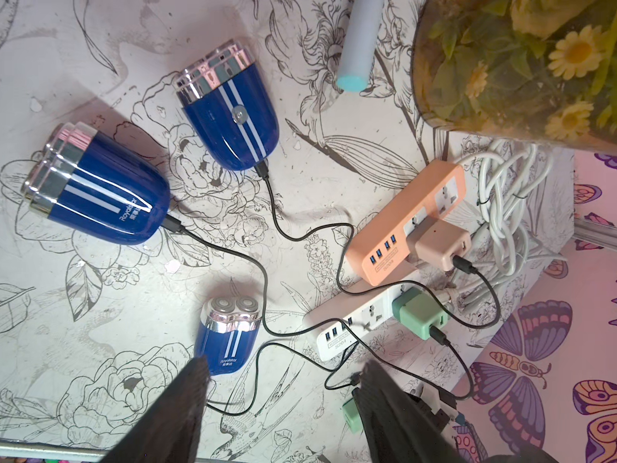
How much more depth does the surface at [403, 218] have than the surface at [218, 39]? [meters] 0.121 m
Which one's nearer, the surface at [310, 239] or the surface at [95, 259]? the surface at [95, 259]
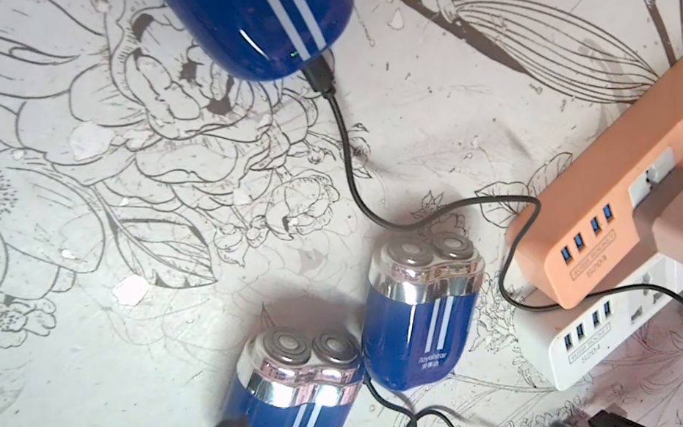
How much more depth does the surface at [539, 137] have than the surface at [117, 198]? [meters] 0.061 m
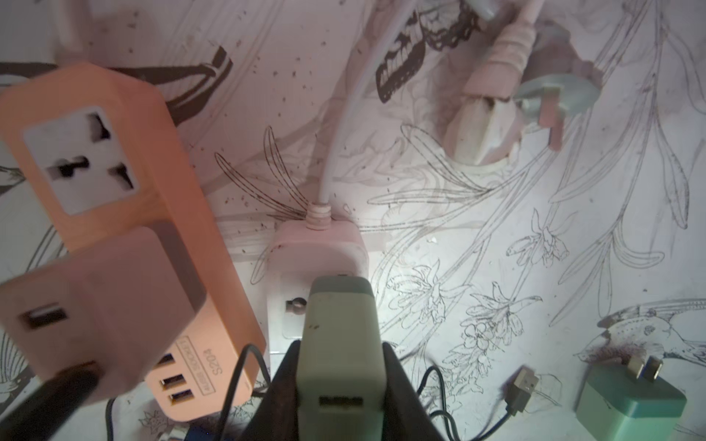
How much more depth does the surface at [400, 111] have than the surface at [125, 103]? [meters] 0.032 m
